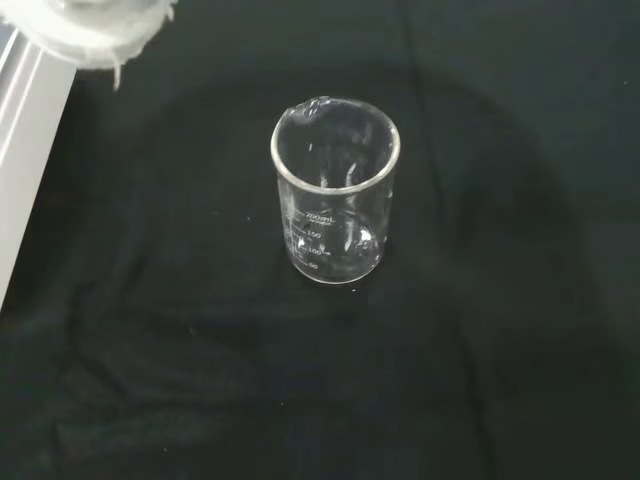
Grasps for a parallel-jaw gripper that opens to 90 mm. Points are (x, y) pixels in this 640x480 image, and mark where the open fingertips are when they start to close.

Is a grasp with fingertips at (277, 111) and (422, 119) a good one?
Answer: No

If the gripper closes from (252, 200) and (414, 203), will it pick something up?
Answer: Yes

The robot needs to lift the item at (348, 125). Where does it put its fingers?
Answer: [[256, 175], [414, 179]]

